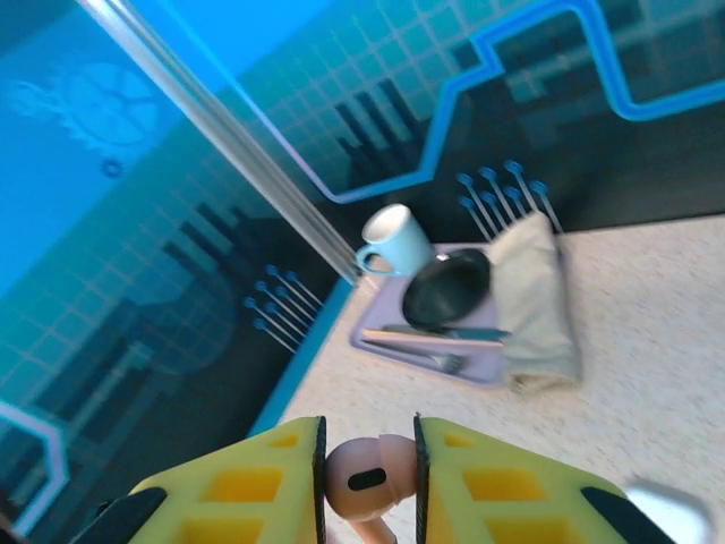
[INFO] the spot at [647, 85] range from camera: 17 inches
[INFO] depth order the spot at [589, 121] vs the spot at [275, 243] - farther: the spot at [275, 243]
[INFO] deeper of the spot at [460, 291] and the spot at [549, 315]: the spot at [460, 291]
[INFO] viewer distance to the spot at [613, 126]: 18 inches
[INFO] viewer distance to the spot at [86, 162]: 24 inches
